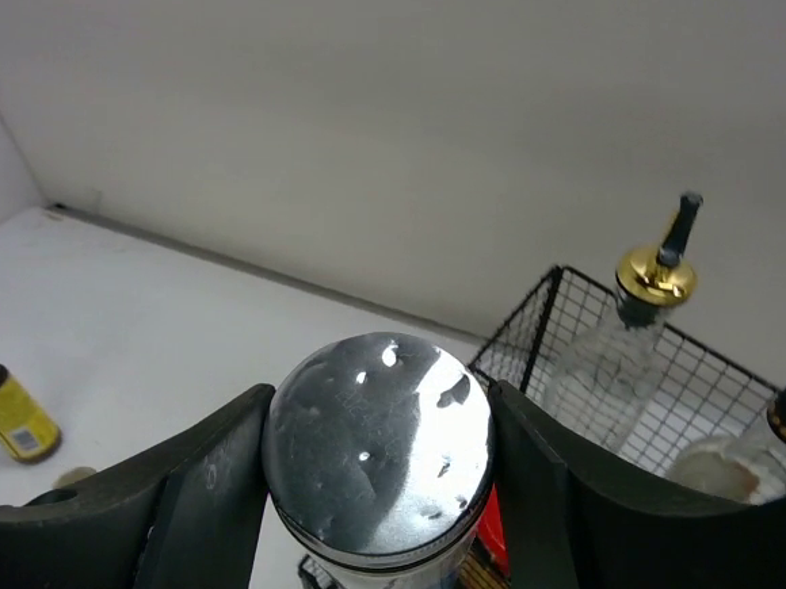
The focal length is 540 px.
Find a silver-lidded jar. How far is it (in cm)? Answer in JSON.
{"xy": [377, 448], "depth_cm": 12.5}
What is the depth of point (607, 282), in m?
0.545
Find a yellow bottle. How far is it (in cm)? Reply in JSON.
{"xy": [18, 423], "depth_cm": 46.0}
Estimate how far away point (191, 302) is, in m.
0.655
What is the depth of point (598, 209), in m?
0.500
